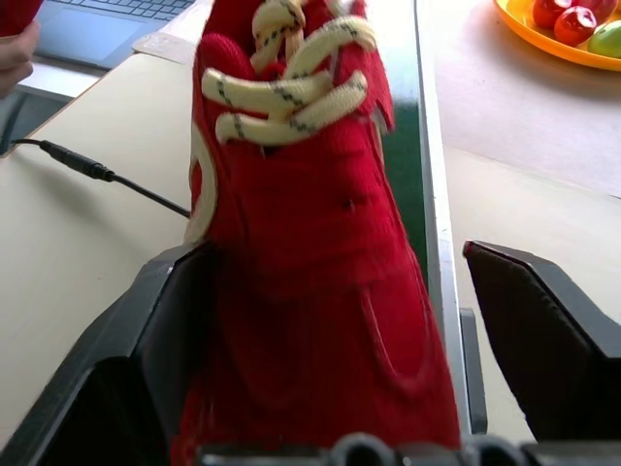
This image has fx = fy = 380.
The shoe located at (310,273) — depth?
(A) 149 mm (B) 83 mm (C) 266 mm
(B)
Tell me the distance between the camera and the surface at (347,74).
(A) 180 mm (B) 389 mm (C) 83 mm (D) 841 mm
(C)
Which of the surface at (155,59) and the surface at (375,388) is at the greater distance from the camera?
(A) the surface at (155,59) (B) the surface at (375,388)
(A)
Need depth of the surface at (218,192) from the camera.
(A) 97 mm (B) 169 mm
(A)
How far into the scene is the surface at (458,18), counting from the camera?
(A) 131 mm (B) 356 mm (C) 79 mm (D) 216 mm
(B)
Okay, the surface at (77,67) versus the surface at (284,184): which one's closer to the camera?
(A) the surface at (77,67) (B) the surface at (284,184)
(B)
